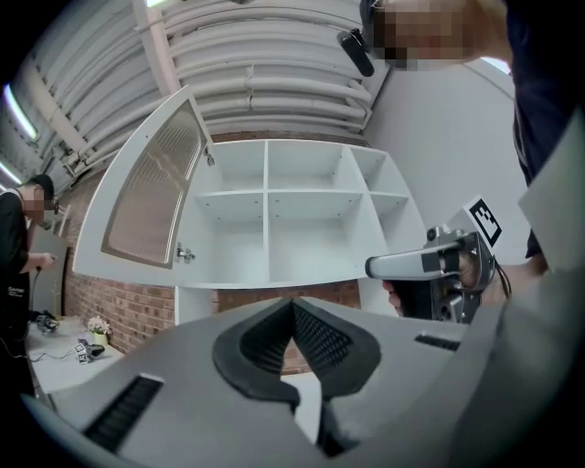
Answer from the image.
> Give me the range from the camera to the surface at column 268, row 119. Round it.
around 98 cm
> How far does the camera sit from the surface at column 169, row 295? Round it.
around 54 cm
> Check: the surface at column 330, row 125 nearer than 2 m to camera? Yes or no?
yes
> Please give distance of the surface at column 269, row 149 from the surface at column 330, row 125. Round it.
around 99 cm
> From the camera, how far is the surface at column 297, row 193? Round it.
around 50 cm
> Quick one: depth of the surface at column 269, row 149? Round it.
around 64 cm
